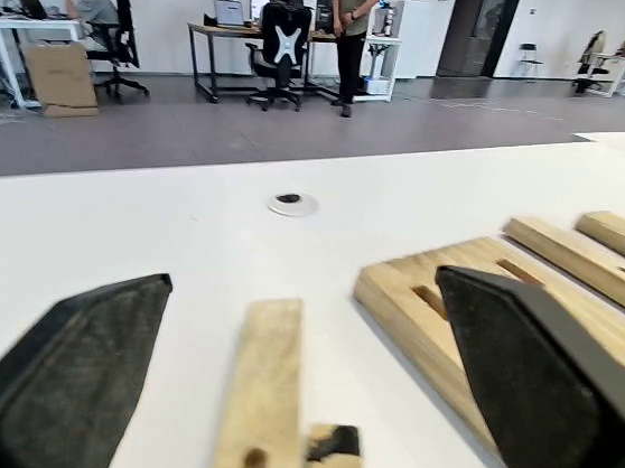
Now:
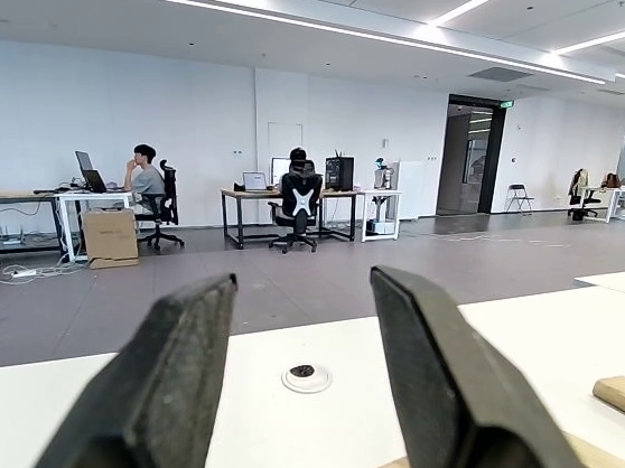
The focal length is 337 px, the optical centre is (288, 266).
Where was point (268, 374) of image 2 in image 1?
[253, 200]
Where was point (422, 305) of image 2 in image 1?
on the gripper
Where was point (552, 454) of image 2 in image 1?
on the gripper
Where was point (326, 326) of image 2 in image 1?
[314, 161]
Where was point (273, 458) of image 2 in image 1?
[260, 265]
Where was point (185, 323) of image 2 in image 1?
on the gripper
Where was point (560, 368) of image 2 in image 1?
[545, 205]
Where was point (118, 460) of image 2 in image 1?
on the gripper
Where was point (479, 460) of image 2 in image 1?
on the gripper
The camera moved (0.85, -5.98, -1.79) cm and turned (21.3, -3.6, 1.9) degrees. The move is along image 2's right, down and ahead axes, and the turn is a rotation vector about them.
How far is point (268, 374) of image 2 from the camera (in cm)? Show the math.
Match in image 1: (253, 200)
Lens distortion: small
Without the rotation = (253, 200) rotated by (-21.3, 3.6, -1.9) degrees = (275, 328)
Shift in y = 328 − 374 = -46 px
Pixels from centre = 328 − 266 = 62 px
Depth = (focal length × move down − pixels from centre × move ahead) / shift = (337 × (-5.98) − 62 × (-1.79)) / (-46) = (-2015.26 − (-110.98)) / (-46) = -1904.28 / (-46) = 41.4 cm
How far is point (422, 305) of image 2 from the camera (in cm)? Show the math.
Match in image 1: it moves with the camera, so can't triangulate
Depth ≈ 6.9 cm
